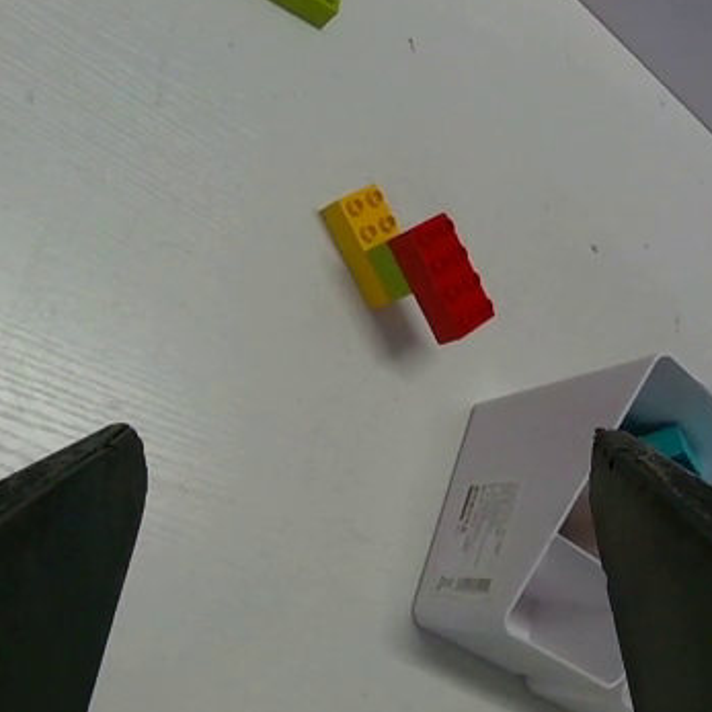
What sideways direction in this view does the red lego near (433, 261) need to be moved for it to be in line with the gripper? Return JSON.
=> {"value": "left"}
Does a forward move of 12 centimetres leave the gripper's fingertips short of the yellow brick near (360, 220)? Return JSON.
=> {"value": true}
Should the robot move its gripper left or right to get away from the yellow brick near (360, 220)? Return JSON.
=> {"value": "right"}
